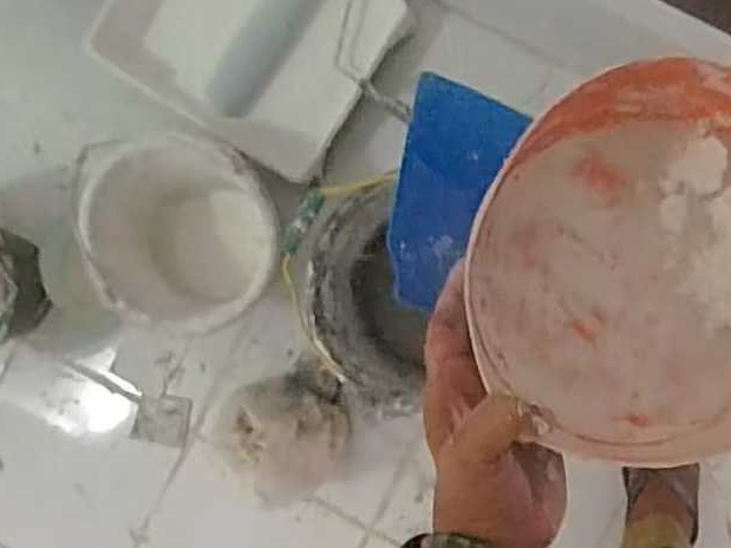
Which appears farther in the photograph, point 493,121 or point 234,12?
point 234,12

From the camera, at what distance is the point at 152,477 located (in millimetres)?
1166

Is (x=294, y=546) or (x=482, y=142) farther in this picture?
(x=294, y=546)

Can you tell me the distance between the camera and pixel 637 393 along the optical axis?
41.7cm

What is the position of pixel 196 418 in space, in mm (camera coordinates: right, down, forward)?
(-240, 211, 1156)

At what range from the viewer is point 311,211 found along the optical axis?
2.801 feet

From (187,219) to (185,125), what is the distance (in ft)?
0.393

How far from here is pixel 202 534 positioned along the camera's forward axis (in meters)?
1.163

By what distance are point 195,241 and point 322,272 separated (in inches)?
10.59

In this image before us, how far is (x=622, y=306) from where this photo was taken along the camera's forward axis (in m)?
0.430

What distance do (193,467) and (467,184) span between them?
2.810 ft

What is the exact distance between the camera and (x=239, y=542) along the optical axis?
3.805 ft

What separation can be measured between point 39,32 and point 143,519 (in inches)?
27.10

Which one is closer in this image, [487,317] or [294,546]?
[487,317]

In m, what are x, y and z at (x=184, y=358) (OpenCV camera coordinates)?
(-0.250, 0.121, 1.135)

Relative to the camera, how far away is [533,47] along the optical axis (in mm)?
1029

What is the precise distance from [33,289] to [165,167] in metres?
0.280

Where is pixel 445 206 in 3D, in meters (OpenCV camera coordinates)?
(0.046, -0.038, 0.435)

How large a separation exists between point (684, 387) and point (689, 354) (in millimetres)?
19

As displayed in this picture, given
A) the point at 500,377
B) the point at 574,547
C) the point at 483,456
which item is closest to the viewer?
the point at 483,456

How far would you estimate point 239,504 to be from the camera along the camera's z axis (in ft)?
3.801

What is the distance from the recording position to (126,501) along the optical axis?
3.835 ft

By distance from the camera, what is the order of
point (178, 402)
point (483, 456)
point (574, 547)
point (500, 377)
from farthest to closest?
1. point (178, 402)
2. point (574, 547)
3. point (500, 377)
4. point (483, 456)
